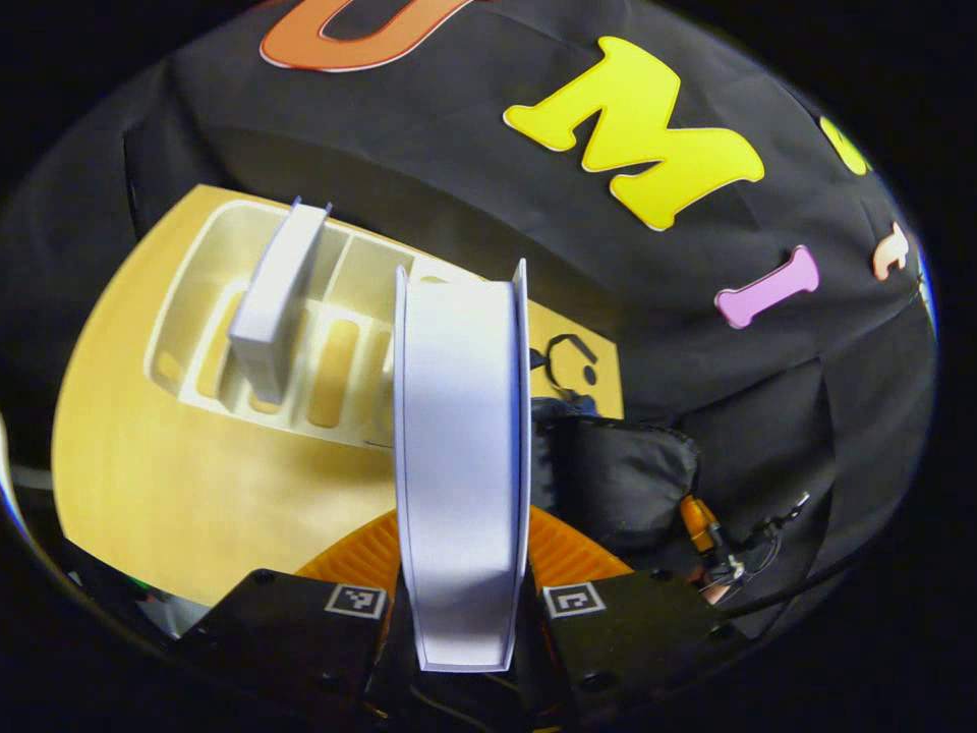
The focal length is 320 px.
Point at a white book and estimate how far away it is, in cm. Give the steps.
Position in the image: (462, 448)
Edge pixels: (395, 468), (529, 468)
Span in pixels = 529 - 395 = 134 px
True span ~ 4.3 cm
Distance from the camera = focal length * true span / span in pixels = 320 * 4.3 / 134 = 10.3 cm
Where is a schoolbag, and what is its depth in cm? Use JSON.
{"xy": [622, 468], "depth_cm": 43.9}
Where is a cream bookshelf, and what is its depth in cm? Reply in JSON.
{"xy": [349, 279], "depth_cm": 38.6}
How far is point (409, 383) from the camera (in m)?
0.101
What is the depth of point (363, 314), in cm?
47.0
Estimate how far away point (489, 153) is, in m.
0.354
